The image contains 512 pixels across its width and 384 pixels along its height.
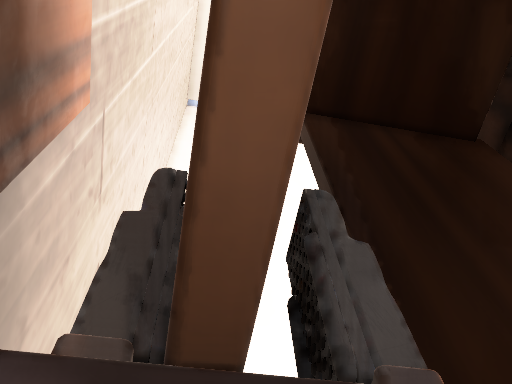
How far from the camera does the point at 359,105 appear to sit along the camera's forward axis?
41.4 cm

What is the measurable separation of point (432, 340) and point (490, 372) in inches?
0.83

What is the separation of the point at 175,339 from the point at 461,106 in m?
0.417

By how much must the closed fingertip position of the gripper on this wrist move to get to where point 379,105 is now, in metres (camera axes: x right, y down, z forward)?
(0.116, -0.086, 0.261)

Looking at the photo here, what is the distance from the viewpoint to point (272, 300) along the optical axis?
1.298 meters

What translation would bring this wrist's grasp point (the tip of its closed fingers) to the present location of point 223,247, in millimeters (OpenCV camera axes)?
(1, -1, -96)

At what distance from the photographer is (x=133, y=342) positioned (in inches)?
3.14

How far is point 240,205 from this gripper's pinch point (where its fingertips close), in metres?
0.099

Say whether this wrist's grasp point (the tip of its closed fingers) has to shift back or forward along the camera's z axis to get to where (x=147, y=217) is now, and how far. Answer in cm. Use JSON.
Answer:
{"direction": "back", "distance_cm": 3.9}

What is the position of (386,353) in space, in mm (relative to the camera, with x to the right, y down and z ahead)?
(25, 31, 87)

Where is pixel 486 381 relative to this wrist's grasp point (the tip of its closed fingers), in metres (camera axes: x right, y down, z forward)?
(0.085, 0.058, 0.006)

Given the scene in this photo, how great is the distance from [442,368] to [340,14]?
0.984 ft

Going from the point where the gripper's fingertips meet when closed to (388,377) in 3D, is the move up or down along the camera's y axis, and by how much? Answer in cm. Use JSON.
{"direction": "down", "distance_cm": 2.5}

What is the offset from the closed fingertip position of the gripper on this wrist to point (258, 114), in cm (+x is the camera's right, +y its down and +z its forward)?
(0.6, -1.6, -10.4)

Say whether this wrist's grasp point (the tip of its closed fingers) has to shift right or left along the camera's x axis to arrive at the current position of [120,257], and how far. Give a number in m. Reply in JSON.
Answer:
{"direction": "left", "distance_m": 0.024}

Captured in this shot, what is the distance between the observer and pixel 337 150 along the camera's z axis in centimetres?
34.2

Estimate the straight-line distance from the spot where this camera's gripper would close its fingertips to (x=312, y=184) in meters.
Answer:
1.915

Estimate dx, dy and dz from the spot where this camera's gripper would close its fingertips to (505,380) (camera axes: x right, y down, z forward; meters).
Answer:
(0.093, 0.058, 0.008)

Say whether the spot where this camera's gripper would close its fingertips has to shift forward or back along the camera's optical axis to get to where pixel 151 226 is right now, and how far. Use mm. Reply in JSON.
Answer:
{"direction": "back", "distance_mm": 42}

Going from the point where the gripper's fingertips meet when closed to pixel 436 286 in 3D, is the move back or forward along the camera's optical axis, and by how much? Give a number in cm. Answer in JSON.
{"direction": "forward", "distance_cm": 5.3}
